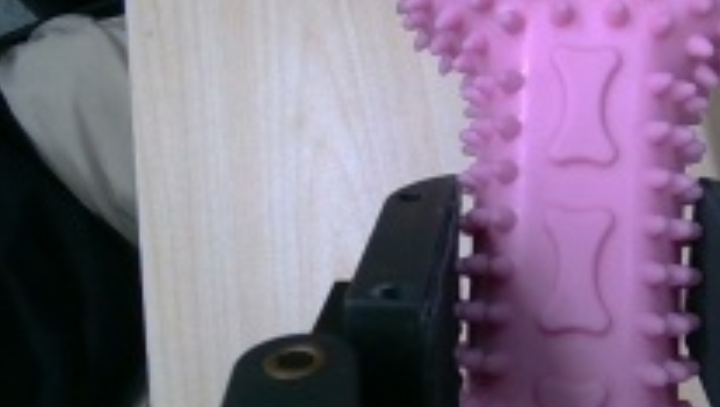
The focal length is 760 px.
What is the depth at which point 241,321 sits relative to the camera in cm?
25.1

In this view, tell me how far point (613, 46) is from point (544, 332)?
32 millimetres

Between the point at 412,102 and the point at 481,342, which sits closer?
the point at 481,342

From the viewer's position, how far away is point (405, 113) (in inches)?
9.76

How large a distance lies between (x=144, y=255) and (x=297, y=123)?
0.067 m

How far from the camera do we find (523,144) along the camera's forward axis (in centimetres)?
8.1

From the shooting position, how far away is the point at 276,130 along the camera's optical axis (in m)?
0.263

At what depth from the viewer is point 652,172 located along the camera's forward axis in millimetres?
77

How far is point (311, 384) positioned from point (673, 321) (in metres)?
0.038

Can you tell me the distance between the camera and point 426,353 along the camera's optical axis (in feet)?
0.229

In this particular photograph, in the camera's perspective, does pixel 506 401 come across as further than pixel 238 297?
No

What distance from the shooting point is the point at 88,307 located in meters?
0.359

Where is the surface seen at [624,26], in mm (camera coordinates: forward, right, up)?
(80, 29, 20)

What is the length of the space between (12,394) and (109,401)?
0.122 feet

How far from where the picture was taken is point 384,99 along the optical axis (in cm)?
25.2

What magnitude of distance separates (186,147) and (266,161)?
0.102ft

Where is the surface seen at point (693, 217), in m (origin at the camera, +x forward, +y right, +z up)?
(0.084, 0.039, -0.002)

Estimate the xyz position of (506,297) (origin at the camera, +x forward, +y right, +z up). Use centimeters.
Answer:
(7.9, 1.6, -1.0)

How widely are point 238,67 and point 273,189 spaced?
0.048 metres

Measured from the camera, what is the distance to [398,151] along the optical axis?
24.5cm

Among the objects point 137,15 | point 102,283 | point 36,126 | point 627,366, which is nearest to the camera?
point 627,366

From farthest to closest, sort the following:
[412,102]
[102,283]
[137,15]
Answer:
[102,283]
[137,15]
[412,102]

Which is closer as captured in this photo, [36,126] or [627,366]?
[627,366]
